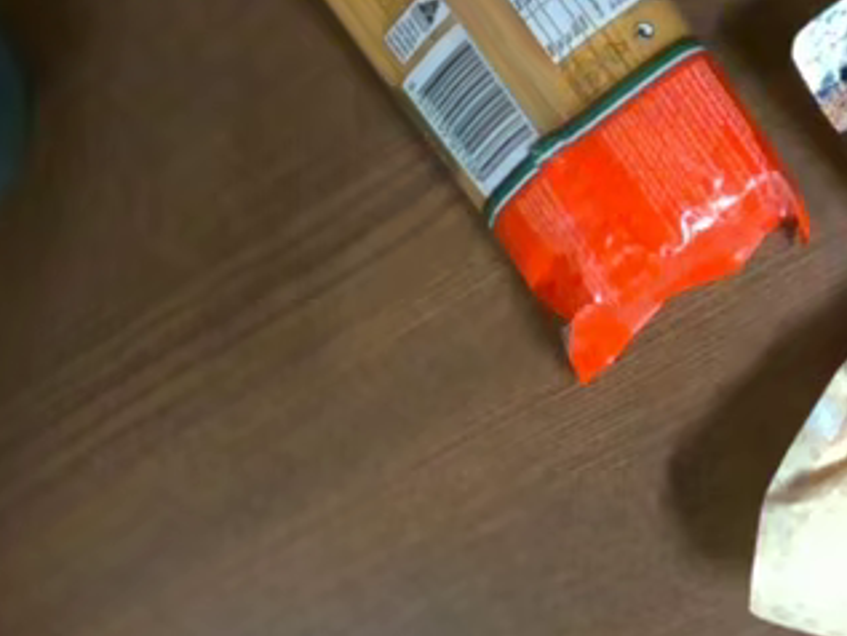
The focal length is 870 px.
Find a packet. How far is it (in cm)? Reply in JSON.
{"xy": [543, 65], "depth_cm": 25.3}
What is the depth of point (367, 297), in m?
0.313
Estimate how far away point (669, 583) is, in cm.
30.9
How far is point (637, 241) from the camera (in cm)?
25.7
